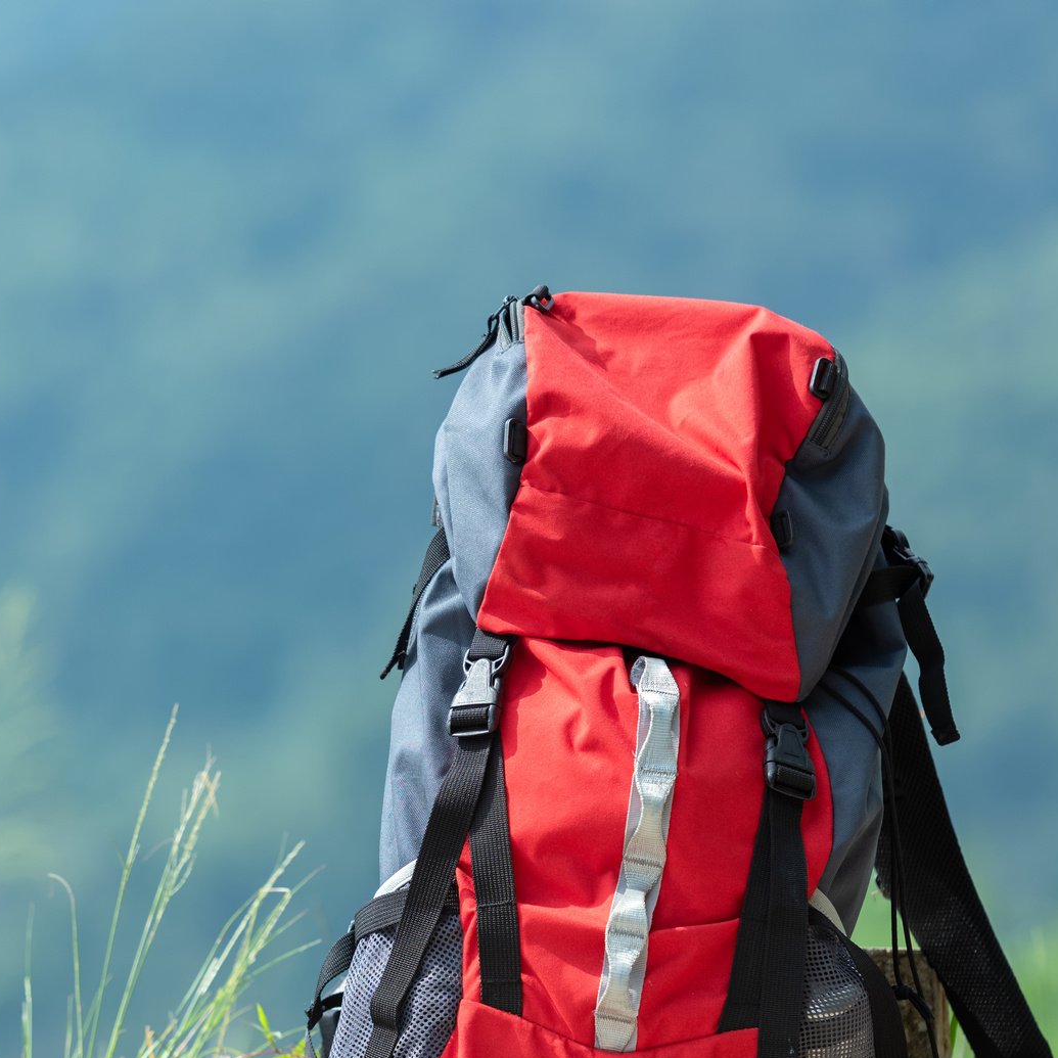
1. Whats the length of the gray webbing ladder strap at x=638, y=860
(in cm) Return JSON.
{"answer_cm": 25}
2. Estimate how far the black shoulder strap at x=976, y=967 lies from the side compression strap at x=777, y=980 in the physical scene. (in cm) Return JSON.
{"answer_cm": 27}
3. From this vantage point, how far off is the hiking backpack at x=670, y=851 (cm)? Return JSON.
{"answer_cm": 140}
4. How far is the gray webbing ladder strap at x=638, y=860 from me, looking through this camera (cm)? Return JSON.
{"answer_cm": 139}
